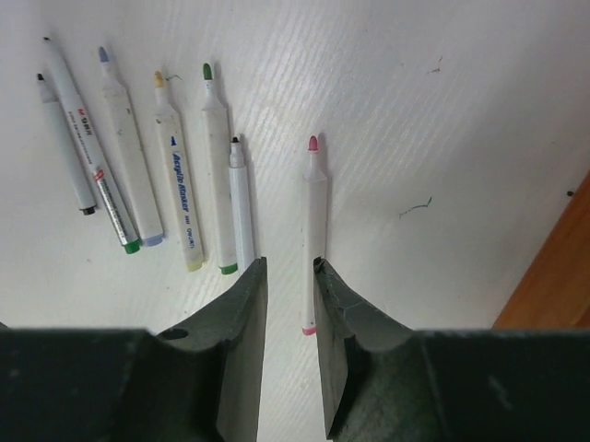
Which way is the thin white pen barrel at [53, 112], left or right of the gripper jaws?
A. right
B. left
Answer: B.
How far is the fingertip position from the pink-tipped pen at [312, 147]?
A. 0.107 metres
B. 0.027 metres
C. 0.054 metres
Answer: C.
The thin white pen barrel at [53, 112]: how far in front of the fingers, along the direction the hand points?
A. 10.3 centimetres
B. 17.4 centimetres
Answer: A.
